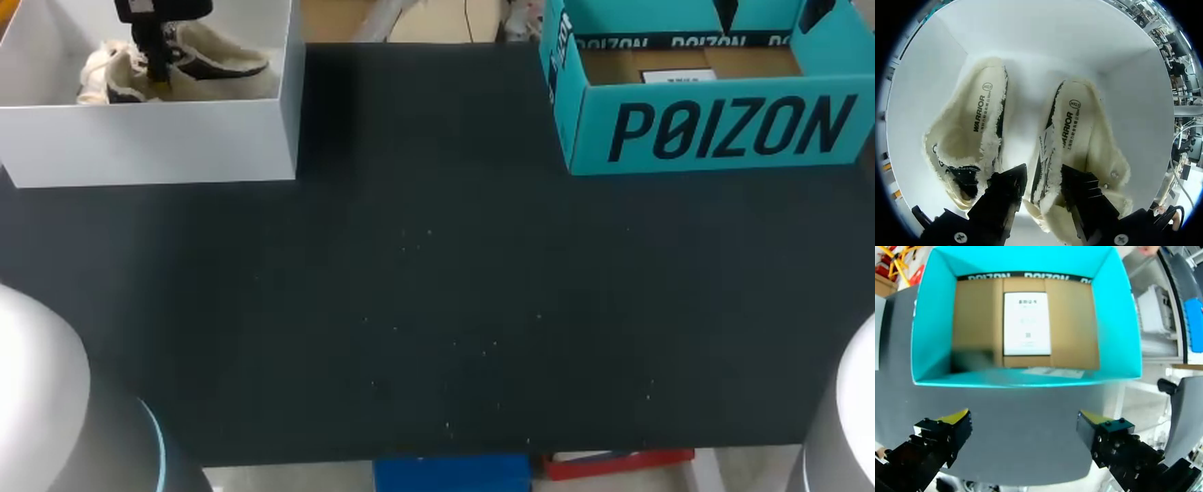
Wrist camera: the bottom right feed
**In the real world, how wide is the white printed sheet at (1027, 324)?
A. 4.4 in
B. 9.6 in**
A.

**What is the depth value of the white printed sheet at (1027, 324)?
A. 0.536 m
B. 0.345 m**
B.

